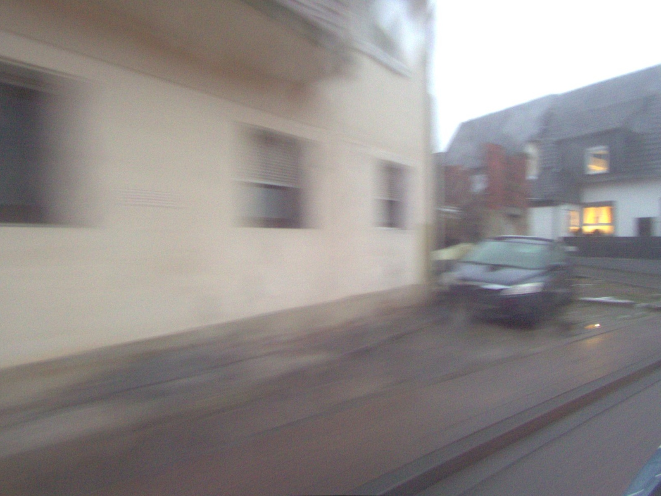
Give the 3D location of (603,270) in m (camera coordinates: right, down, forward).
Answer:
(9.82, 0.79, 14.42)

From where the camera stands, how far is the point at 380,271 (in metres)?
7.15

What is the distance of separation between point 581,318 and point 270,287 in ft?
19.5

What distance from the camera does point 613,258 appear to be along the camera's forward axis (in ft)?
52.4

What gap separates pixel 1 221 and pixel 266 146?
2976 mm

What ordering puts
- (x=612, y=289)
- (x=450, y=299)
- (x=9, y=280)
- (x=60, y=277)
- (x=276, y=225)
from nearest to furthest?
(x=9, y=280) → (x=60, y=277) → (x=276, y=225) → (x=450, y=299) → (x=612, y=289)

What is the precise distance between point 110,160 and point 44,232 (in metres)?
0.79

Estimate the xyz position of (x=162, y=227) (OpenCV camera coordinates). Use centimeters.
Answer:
(-167, -19, 414)

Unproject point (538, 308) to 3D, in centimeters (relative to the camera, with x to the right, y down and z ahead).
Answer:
(339, 94, 657)

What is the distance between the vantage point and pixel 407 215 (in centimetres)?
820

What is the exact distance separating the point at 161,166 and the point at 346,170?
303 cm

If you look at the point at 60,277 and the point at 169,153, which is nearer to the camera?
the point at 60,277

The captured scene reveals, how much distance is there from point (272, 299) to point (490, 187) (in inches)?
353

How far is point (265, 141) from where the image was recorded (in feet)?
17.9

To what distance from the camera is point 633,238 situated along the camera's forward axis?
50.8ft

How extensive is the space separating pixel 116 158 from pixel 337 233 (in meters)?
3.28

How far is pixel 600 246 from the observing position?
16.3 metres

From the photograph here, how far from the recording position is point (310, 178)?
587cm

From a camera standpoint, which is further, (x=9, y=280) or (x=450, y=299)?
(x=450, y=299)

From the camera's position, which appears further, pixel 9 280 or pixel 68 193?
pixel 68 193

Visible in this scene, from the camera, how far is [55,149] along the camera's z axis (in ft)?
11.8

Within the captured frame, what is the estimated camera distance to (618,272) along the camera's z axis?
14112 mm

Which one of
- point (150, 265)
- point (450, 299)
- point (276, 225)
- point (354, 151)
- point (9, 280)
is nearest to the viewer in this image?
point (9, 280)
